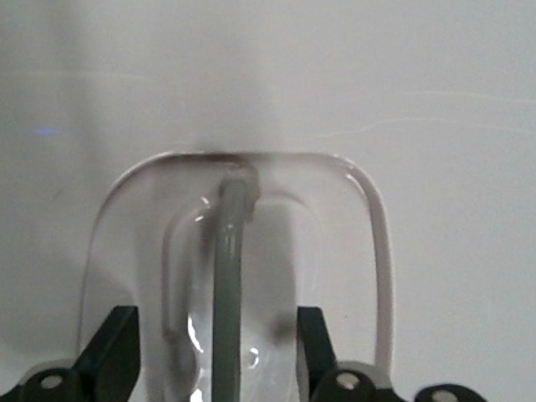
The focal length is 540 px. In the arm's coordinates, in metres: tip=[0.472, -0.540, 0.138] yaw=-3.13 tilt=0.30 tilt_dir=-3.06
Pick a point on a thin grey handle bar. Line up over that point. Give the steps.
Thin grey handle bar: at (230, 283)
Where the gripper would land: (213, 353)
Offset right in the image ≈ 0.003 m
Offset up in the image ≈ 0.025 m
Image right, in the arm's axes = (cos(yaw), sin(yaw)) = (cos(-3.13), sin(-3.13)) = (-1.000, -0.012)
Image up, in the arm's axes = (-sin(yaw), cos(yaw)) = (0.012, -1.000)
Move = offset right × image right + offset up × image up = 0.003 × (-1.000, -0.012) + 0.025 × (0.012, -1.000) = (-0.003, -0.025) m
New position = tip + move = (0.472, -0.540) + (-0.003, -0.025) = (0.469, -0.565) m
Distance to move = √((-0.003)² + (-0.025)²) = 0.025 m
Lined up before the move (within 0.02 m)? 0.025 ≥ 0.02, so no
